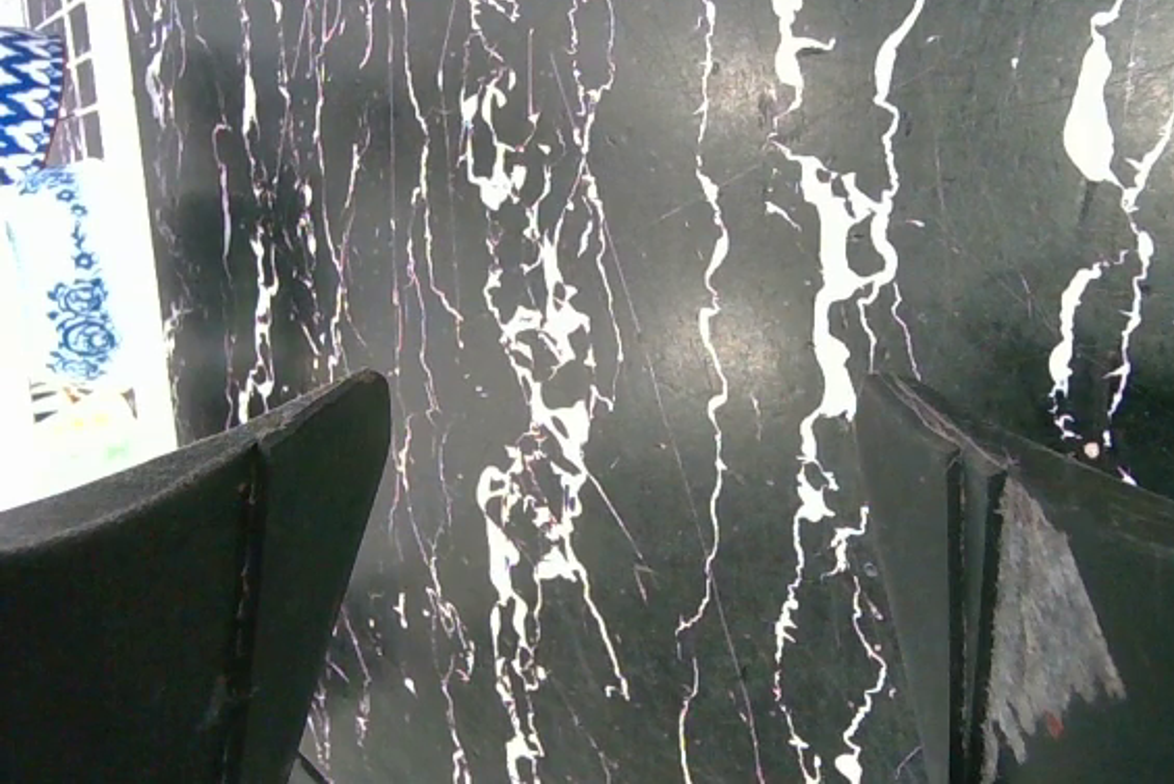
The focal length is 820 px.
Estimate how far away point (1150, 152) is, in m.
0.148
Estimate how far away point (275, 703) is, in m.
0.104
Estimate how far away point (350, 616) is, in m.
0.382
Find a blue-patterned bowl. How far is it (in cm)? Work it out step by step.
Location: (63, 223)
Endpoints: (49, 169), (91, 381)
Size in pixels = sqrt((91 - 49)**2 + (381 - 169)**2) = 216 px
True size ~ 10.0 cm
Depth = focal length * true size / size in pixels = 820 * 10.0 / 216 = 38.0 cm
